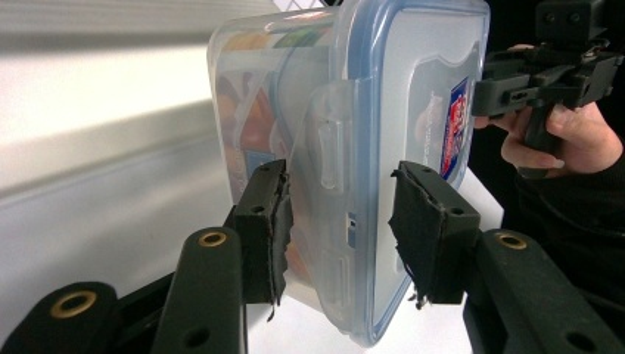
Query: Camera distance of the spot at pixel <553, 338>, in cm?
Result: Estimated at 4.7 cm.
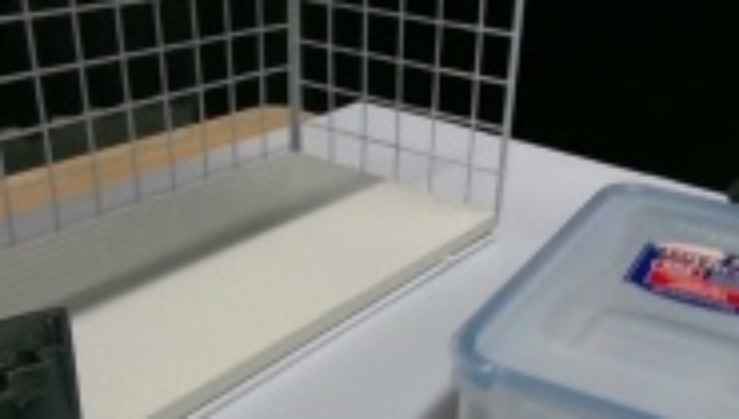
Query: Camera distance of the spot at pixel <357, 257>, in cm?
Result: Estimated at 44.1 cm.
